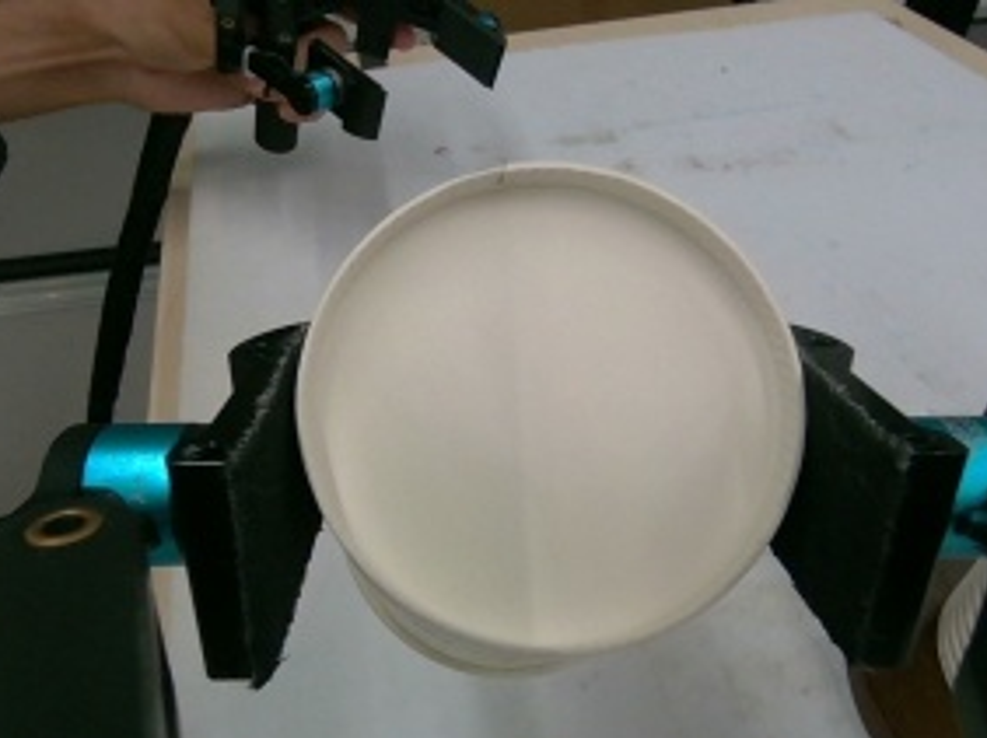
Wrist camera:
Prompt: What's the distance to the white paper cup from the camera position, in millimetres? Leave out the unit.
Response: 93

Prompt: Can I get the width of the white paper cup, in millimetres? Leave out the unit.
Response: 60

